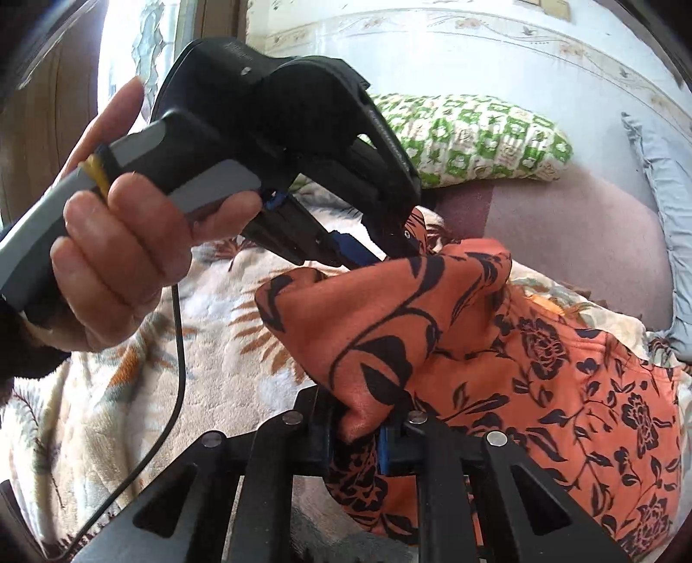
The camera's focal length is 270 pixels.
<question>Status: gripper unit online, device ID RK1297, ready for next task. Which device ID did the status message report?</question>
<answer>RK1297</answer>
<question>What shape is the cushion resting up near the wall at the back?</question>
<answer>It is a long, plump rectangle with rounded corners.</answer>
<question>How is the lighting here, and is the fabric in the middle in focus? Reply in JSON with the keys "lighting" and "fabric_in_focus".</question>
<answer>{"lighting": "bright daylight indoors", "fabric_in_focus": true}</answer>
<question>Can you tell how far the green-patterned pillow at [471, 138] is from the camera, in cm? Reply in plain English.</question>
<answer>The distance between the lens and the green-patterned pillow at [471, 138] is 30.9 cm.</answer>
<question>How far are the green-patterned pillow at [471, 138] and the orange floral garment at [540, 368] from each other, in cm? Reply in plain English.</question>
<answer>The straight-line distance between the green-patterned pillow at [471, 138] and the orange floral garment at [540, 368] is 31.7 cm.</answer>
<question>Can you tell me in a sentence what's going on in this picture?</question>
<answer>Someone's hand holds a black gripper device near a piece of patterned fabric that is bunched up in the jaws of another gripper, with cushions in the background.</answer>
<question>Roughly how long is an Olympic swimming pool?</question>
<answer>An Olympic swimming pool is 50 metres long.</answer>
